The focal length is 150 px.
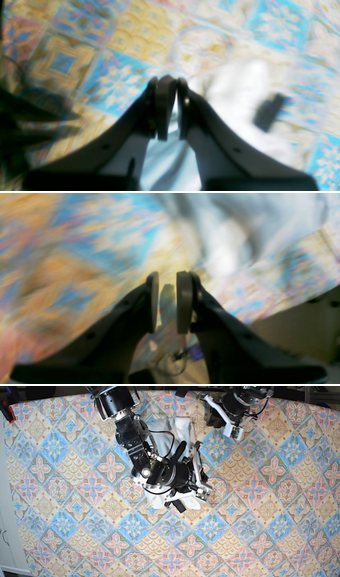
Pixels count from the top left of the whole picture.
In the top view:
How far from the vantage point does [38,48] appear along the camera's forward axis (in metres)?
0.215

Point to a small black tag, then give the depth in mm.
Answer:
(266, 112), 216 mm

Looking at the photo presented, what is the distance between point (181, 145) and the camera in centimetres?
21.0

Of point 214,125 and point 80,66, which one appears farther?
point 80,66

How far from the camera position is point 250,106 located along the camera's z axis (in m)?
0.215

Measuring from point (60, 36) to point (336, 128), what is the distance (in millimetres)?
440

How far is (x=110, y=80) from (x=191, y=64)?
0.122m

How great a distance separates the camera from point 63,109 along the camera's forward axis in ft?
0.692

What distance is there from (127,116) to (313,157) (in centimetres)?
28.5

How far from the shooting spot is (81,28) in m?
0.218

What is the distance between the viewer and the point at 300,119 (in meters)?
0.216

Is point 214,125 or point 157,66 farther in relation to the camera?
point 157,66

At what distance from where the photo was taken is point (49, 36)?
0.216 m

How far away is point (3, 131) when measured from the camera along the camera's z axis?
20.7cm

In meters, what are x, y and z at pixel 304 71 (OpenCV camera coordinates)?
(0.206, -0.037, 0.220)

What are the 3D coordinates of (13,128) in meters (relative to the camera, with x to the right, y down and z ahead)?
(-0.228, 0.046, 0.209)

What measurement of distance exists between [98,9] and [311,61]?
33.7 cm
